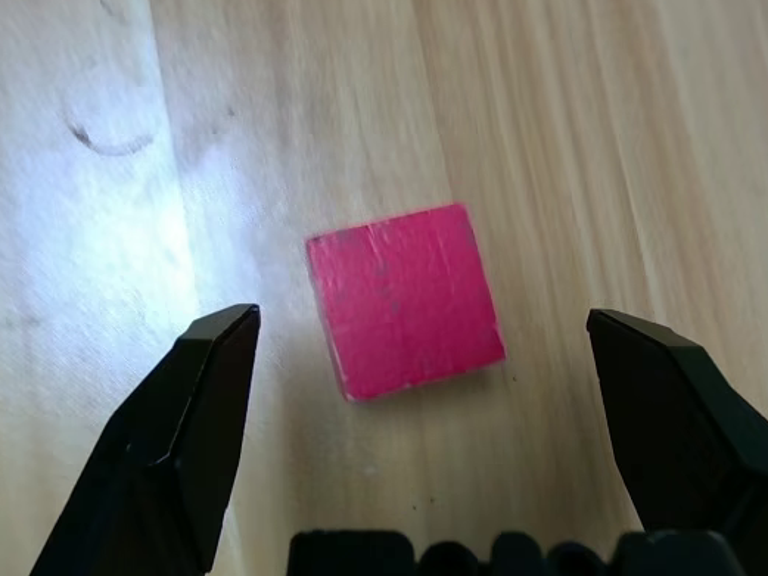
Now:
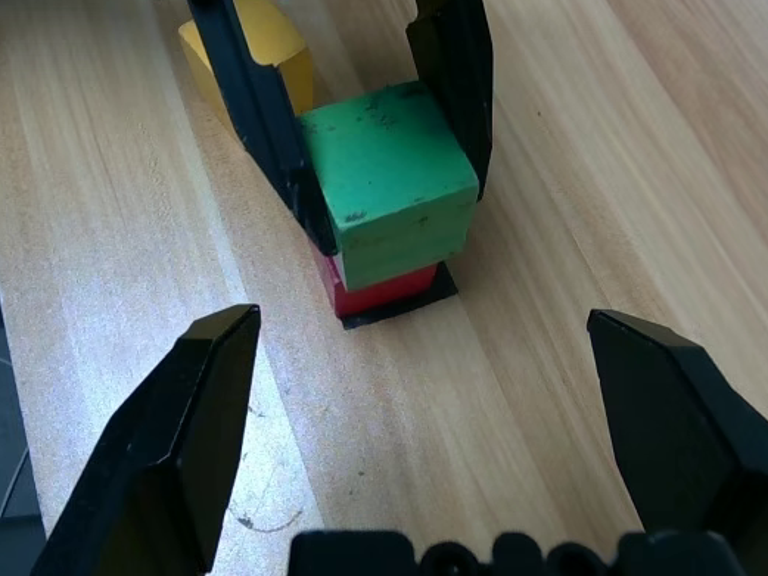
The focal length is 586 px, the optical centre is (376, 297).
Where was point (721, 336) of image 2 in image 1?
[697, 57]
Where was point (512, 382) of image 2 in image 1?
[434, 51]
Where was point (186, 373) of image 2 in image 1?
on the gripper
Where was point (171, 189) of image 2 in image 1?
out of view
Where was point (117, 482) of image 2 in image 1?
on the gripper
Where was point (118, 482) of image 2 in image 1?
on the gripper
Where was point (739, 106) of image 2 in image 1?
out of view
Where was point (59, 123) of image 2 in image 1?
out of view
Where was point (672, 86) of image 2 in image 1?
out of view
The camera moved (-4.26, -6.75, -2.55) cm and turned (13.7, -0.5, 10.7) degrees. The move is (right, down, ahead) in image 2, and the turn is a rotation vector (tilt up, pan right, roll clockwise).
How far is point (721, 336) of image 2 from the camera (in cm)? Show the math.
Same point in image 1: (697, 57)
Lens distortion: small
With the camera's turn undone = (697, 57) rotated by (-13.7, 0.5, -10.7) degrees = (645, 157)
Disparity in y = 157 - 336 = -179 px
Pixels from centre = 157 - 297 = -140 px
Depth = (focal length * move down - pixels from centre * move ahead) / disparity = (586 * (-6.75) - (-140) * (-2.55)) / (-179) = (-3955.5 - 357) / (-179) = -4312.5 / (-179) = 24.1 cm
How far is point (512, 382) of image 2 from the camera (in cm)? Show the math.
Same point in image 1: (434, 51)
Lens distortion: small
With the camera's turn undone = (434, 51) rotated by (-13.7, 0.5, -10.7) degrees = (404, 196)
Disparity in y = 196 - 382 = -186 px
Pixels from centre = 196 - 297 = -101 px
Depth = (focal length * move down - pixels from centre * move ahead) / disparity = (586 * (-6.75) - (-101) * (-2.55)) / (-186) = (-3955.5 - 257.55) / (-186) = -4213.05 / (-186) = 22.7 cm
